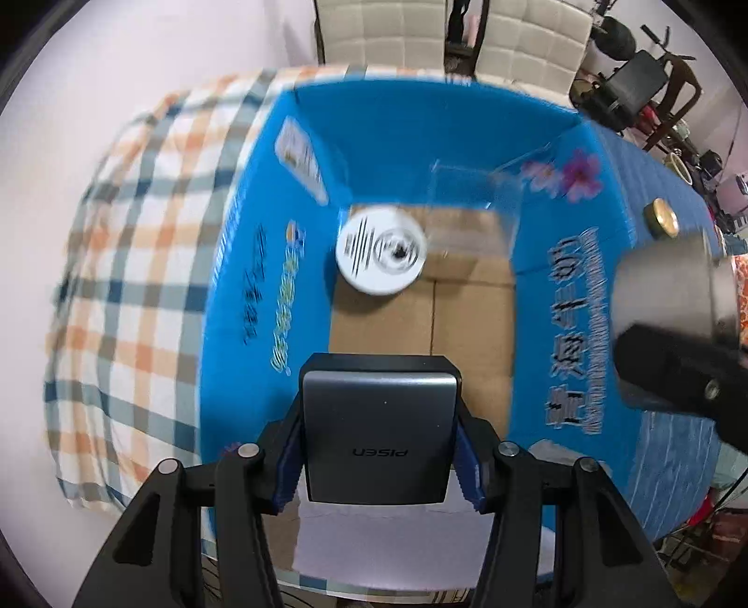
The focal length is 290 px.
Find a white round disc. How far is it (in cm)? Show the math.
Position in the image: (381, 249)
Edges: (335, 250), (427, 250)
Apparent size = 427 − 335 = 92 px
True size ≈ 7.0 cm
Distance = focal length × true size ÷ apparent size = 290 × 7.0 ÷ 92 = 22.1 cm
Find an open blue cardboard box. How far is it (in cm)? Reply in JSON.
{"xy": [387, 131], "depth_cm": 20.0}
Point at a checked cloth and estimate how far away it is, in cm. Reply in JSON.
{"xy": [136, 261], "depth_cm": 26.4}
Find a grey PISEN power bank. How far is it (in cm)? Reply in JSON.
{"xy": [378, 435], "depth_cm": 9.0}
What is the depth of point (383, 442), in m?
0.09
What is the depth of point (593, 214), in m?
0.16
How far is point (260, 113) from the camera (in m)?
0.30
